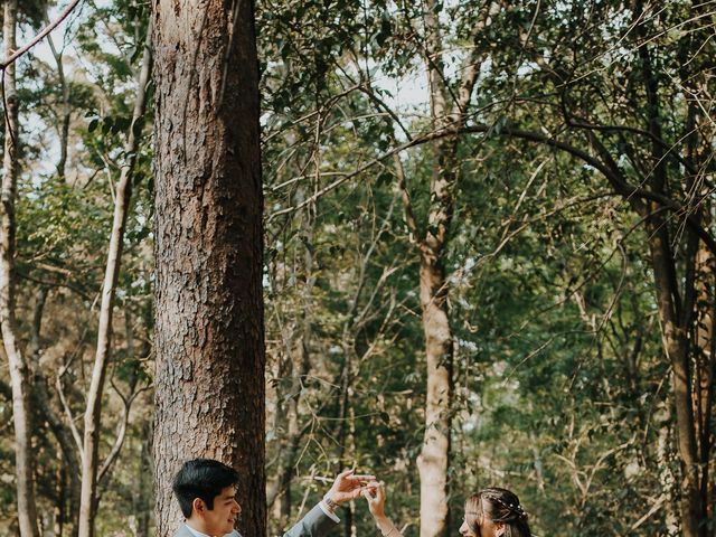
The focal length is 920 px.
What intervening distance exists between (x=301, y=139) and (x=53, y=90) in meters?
12.8

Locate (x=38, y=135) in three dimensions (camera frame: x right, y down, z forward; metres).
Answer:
(-5.97, -2.48, 17.20)

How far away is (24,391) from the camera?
9242 millimetres

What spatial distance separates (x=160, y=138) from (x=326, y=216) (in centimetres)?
800

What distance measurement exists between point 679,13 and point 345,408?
438 inches

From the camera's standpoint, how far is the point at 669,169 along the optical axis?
882 centimetres

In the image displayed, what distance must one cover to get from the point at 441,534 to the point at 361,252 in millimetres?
7537

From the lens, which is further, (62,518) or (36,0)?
(62,518)

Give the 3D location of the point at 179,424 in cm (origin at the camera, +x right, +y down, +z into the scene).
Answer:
(-66, 58, 340)

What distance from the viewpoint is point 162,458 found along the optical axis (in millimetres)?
3447

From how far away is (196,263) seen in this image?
11.4 feet

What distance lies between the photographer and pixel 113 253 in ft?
24.6

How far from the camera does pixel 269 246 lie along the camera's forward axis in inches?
265

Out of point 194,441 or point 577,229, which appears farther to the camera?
point 577,229

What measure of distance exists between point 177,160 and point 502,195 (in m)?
7.03

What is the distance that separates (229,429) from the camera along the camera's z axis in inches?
134

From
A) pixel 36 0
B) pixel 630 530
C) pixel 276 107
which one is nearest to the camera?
pixel 276 107

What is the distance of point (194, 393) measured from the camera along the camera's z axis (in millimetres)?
3393

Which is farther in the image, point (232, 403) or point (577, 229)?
point (577, 229)

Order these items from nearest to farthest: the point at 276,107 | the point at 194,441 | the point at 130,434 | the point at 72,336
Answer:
1. the point at 194,441
2. the point at 276,107
3. the point at 72,336
4. the point at 130,434

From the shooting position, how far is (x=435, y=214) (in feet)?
28.7

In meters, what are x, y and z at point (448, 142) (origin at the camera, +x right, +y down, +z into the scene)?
(0.83, -1.15, 8.44)

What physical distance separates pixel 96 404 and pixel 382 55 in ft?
11.8
